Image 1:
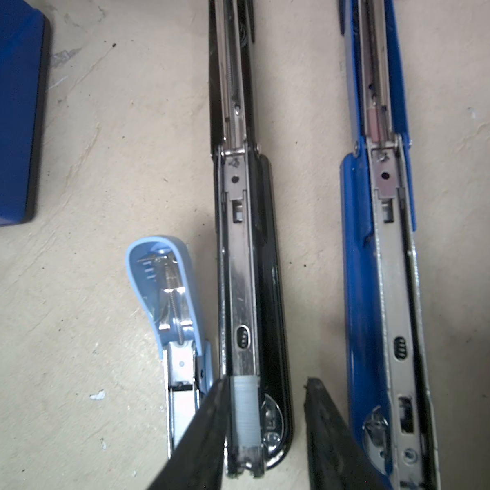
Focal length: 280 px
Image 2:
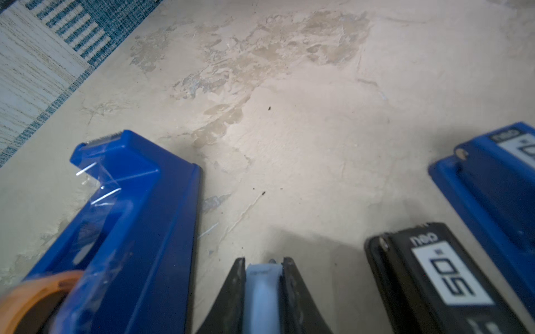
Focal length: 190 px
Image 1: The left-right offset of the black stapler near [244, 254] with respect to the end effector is 0.9 cm to the left.
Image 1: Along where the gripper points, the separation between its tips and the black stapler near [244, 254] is 5.2 cm.
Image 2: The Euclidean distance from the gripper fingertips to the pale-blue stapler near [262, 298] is 1.4 cm.
